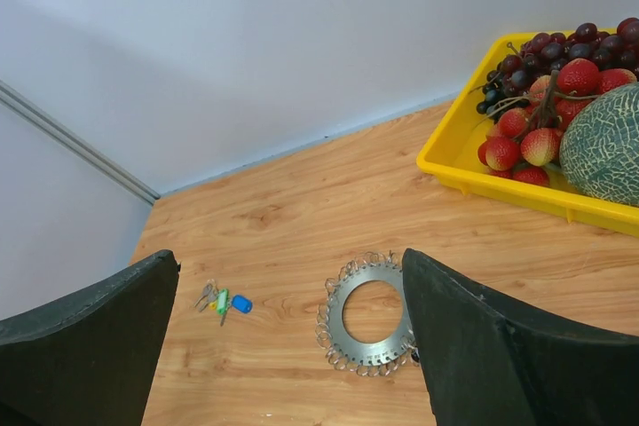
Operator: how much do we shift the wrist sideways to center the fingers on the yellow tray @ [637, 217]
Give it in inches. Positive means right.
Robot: +12.4
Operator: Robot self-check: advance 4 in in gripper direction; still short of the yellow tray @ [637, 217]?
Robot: yes
